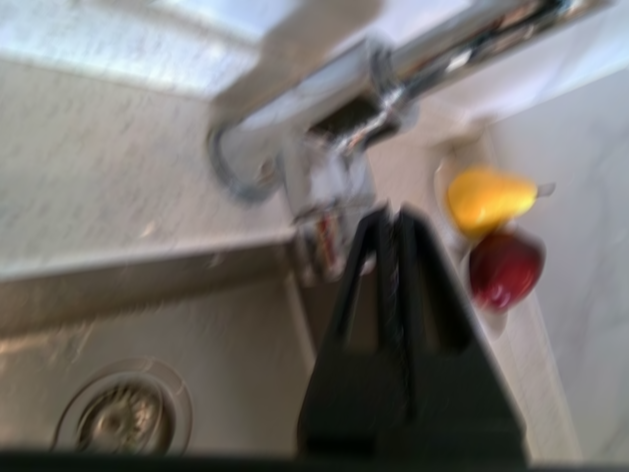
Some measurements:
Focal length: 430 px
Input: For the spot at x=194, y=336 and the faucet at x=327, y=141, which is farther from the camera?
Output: the spot at x=194, y=336
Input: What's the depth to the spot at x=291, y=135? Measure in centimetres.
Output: ~21 centimetres
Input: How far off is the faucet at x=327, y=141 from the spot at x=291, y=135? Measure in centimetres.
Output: ~2 centimetres
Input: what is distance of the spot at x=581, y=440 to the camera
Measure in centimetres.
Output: ~47 centimetres
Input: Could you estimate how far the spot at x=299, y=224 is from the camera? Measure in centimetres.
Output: ~21 centimetres
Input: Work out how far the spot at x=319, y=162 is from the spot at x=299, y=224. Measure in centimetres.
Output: ~3 centimetres
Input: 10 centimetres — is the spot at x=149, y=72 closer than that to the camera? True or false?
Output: false
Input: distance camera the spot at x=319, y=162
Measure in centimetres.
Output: ~21 centimetres
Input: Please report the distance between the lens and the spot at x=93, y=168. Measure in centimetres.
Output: ~20 centimetres
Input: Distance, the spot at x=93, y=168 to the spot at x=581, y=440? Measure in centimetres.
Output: ~56 centimetres
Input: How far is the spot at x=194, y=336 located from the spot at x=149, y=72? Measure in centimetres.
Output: ~30 centimetres
